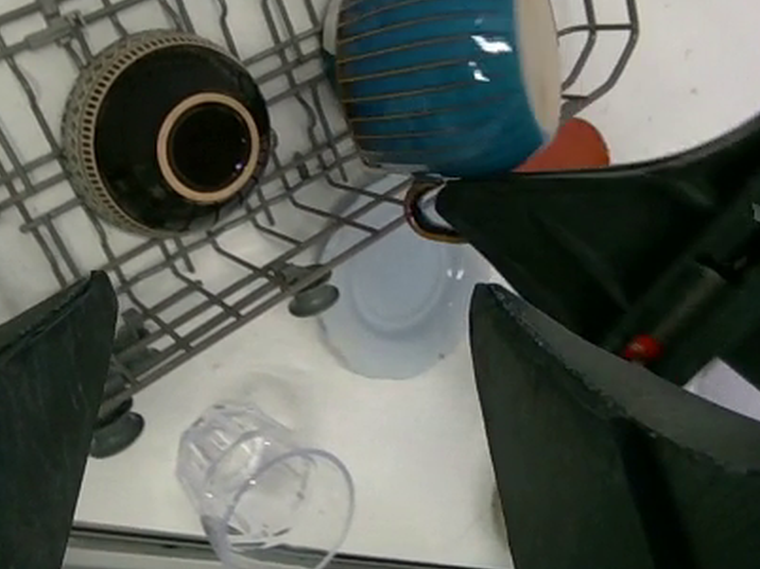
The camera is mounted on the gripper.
**Question:** I need the cup located at [271, 496] at the pale blue plate located at [396, 320]. Do I move it left or right in the picture?
Options: right | left
**Answer:** right

**Question:** To reach the dark bowl located at [165, 118], does the pale blue plate located at [396, 320] need to go left or right, judging by the image?
Options: left | right
**Answer:** left

**Question:** Is the measured width of the dark bowl located at [165, 118] above 5 centimetres?
Options: Yes | No
**Answer:** Yes

**Question:** With the camera as the reference point, is the pale blue plate located at [396, 320] closer or farther than the dark bowl located at [165, 118]?
Options: closer | farther
**Answer:** farther

